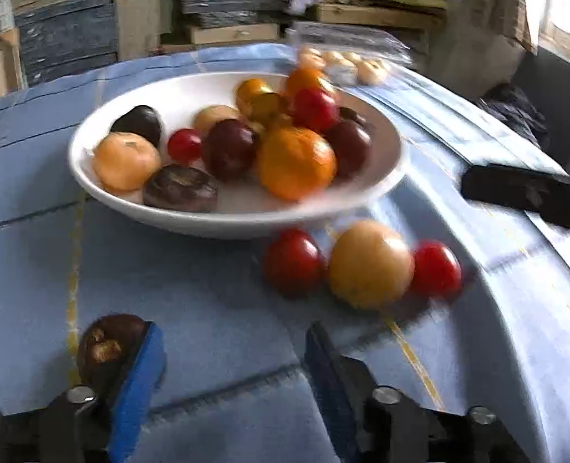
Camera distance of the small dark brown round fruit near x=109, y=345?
119 millimetres
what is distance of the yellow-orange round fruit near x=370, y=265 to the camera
157 millimetres
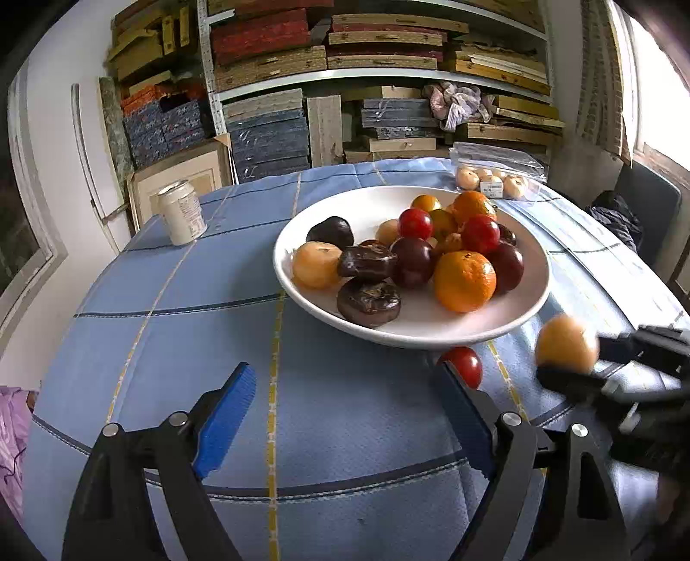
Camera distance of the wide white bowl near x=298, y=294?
178 millimetres
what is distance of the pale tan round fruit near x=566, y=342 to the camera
105 millimetres
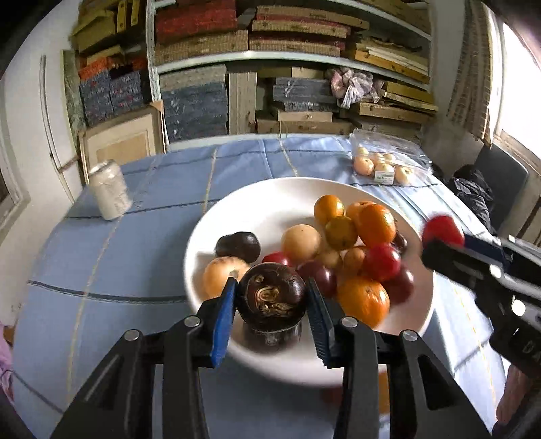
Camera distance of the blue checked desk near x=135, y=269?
211 millimetres
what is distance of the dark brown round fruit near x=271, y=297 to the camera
101 millimetres
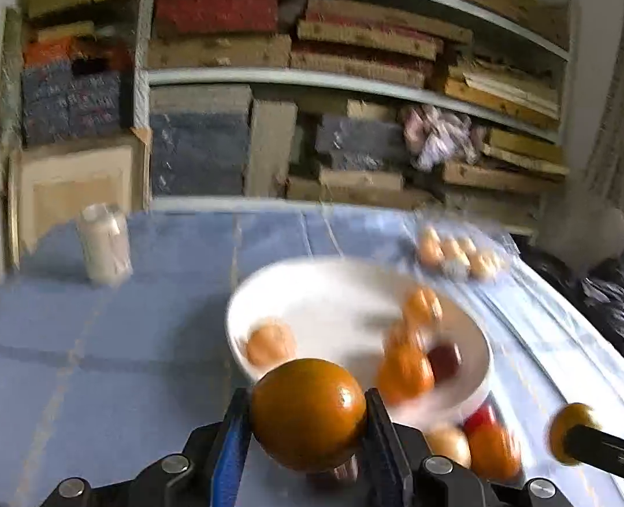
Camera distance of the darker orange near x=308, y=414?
93 millimetres
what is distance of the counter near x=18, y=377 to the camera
237 millimetres
